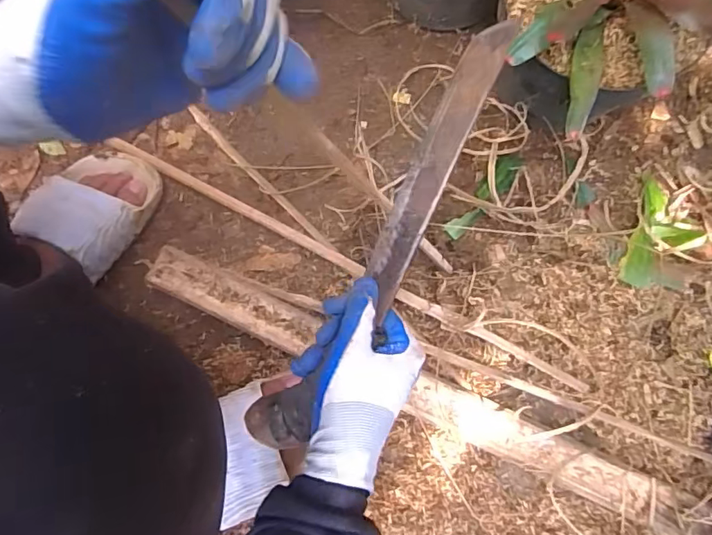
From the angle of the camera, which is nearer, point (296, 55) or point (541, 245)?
point (296, 55)

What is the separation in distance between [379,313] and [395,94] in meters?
0.374

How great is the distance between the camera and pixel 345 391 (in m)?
0.364

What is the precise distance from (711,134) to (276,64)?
657 mm

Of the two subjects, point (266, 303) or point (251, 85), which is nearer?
point (251, 85)

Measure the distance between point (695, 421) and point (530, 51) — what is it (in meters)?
0.433

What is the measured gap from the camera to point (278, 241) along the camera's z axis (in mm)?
633

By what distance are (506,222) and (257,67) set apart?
0.462 m

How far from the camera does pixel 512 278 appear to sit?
60.7cm

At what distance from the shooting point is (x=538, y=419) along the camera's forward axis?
0.572m

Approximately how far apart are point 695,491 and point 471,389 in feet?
0.814

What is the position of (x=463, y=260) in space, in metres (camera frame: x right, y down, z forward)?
(0.129, -0.008, 0.612)

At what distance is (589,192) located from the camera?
0.636m

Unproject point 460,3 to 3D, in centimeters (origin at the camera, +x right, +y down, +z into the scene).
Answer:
(12.8, -32.2, 62.2)

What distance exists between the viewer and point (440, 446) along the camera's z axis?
55.4 cm

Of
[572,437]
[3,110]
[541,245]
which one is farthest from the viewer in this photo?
[541,245]

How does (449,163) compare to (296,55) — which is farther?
(449,163)

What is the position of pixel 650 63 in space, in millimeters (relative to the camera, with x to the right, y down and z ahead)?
(277, -192, 480)

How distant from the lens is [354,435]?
0.357 meters

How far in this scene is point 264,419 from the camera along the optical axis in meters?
0.428

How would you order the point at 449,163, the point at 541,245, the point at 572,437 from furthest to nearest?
the point at 541,245 > the point at 572,437 > the point at 449,163

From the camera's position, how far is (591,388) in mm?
573

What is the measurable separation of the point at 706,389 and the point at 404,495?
352mm
